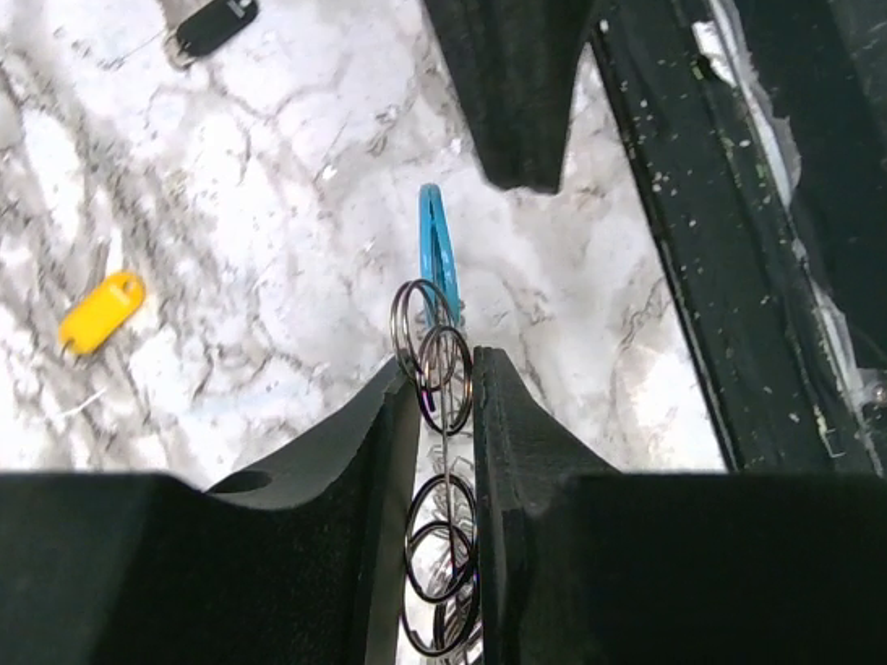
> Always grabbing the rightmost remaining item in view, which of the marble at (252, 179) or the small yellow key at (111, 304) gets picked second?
the small yellow key
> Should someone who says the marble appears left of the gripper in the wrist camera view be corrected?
no
